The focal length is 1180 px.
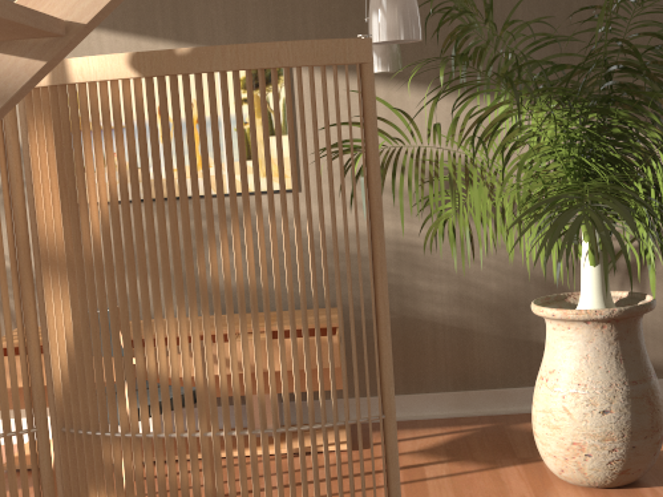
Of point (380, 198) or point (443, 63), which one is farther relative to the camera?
point (443, 63)

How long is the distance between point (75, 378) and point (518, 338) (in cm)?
365

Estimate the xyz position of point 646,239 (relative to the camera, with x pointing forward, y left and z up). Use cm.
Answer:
(439, -117, 3)

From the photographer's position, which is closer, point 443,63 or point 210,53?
point 210,53

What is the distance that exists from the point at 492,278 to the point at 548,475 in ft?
4.21

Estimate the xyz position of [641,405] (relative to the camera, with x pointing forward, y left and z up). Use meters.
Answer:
(4.44, -1.17, -0.60)

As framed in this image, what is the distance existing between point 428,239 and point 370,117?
3443 mm

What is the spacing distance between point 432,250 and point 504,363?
2.20 ft

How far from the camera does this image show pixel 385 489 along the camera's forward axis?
2.46 metres

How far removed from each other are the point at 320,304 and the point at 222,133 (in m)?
0.97

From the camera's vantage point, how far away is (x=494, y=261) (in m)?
5.80

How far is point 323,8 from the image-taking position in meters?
5.70

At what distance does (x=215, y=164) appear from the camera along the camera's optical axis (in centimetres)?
234

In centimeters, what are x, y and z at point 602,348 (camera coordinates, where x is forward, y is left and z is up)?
(445, -103, -38)

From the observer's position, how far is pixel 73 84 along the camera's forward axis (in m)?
2.41

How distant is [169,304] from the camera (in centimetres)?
239

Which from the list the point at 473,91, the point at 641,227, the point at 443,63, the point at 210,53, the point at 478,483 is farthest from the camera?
the point at 473,91

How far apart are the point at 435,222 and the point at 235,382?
3.22 metres

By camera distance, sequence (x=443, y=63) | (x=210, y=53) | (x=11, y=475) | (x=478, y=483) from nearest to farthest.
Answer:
1. (x=210, y=53)
2. (x=11, y=475)
3. (x=443, y=63)
4. (x=478, y=483)

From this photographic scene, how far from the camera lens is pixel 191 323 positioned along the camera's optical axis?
2.38 meters

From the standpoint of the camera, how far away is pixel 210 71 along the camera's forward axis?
2.32 meters

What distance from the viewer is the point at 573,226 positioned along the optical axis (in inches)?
144

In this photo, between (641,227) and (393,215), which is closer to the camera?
(641,227)
